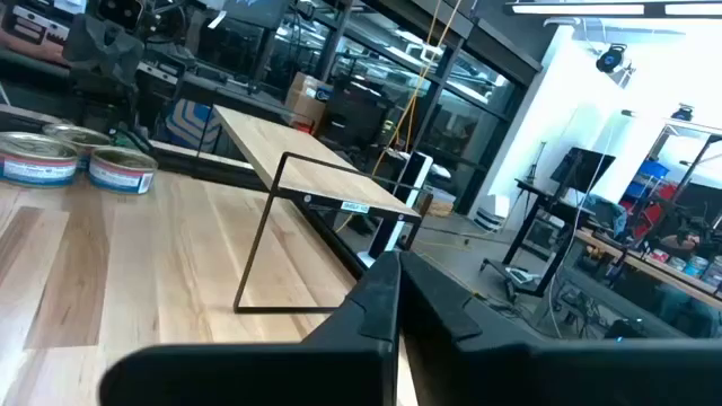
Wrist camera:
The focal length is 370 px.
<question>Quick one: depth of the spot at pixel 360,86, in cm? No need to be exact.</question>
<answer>252 centimetres</answer>
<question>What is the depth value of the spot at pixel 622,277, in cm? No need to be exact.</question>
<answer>262 centimetres</answer>
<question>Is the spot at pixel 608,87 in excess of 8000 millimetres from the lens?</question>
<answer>no</answer>
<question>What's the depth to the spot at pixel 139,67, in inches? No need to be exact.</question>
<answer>20 inches</answer>
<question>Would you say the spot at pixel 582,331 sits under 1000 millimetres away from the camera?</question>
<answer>no</answer>
